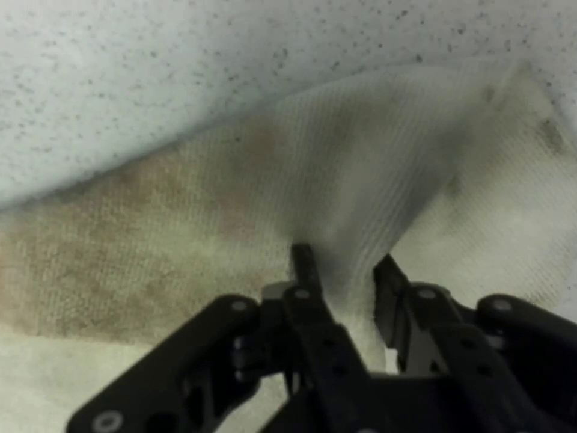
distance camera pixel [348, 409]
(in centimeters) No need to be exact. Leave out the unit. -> 8
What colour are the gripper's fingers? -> The gripper's fingers are black.
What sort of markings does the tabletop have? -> The tabletop is speckled with small dark spots.
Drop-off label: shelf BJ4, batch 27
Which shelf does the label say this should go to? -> The label says it should go to shelf BJ4.
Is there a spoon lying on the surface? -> No, there's no spoon.
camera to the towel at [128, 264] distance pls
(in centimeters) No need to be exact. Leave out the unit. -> 15
